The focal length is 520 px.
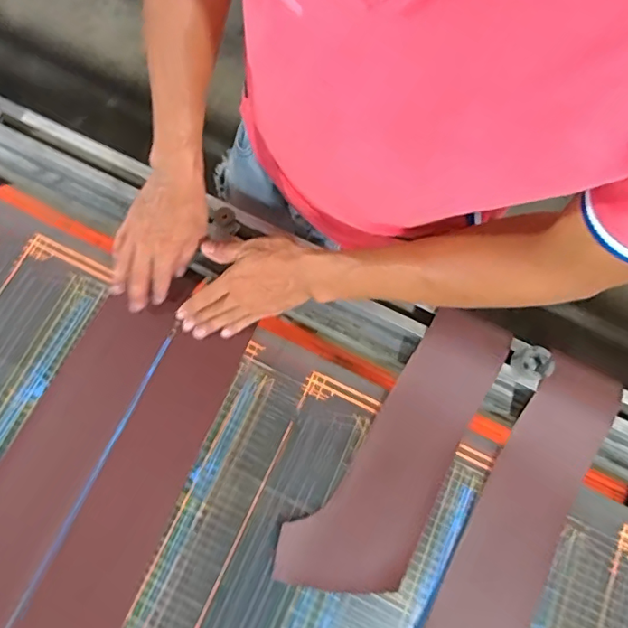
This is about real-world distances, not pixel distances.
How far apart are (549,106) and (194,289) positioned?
0.492 metres

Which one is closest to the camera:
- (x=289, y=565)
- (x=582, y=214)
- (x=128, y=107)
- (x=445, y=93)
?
(x=445, y=93)

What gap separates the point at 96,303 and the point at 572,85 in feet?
1.799

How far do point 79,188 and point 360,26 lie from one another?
49.4 centimetres

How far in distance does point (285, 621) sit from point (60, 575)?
257 mm

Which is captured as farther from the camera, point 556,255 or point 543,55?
point 556,255

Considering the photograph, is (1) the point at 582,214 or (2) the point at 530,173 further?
(1) the point at 582,214

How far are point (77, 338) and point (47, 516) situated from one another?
0.192 m

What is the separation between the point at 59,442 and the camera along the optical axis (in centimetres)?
57.4

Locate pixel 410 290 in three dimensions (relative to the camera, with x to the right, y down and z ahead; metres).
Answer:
(0.087, -0.024, 0.482)

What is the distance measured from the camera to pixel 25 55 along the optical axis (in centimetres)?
140.7

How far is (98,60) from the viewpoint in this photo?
141.1 centimetres

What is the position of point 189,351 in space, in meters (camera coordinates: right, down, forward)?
(-0.162, 0.046, 0.664)

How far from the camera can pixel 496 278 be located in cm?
42.7

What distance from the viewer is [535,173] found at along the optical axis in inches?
11.26

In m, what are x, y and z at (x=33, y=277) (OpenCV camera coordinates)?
(-0.345, -0.046, 0.610)

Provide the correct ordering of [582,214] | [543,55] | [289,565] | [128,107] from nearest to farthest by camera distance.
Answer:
[543,55], [582,214], [289,565], [128,107]

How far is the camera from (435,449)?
0.614 m

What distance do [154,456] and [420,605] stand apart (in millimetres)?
344

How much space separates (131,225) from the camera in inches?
22.06

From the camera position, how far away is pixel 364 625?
58.0cm

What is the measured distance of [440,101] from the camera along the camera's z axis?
0.876ft

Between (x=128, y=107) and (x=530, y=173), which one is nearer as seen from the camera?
(x=530, y=173)
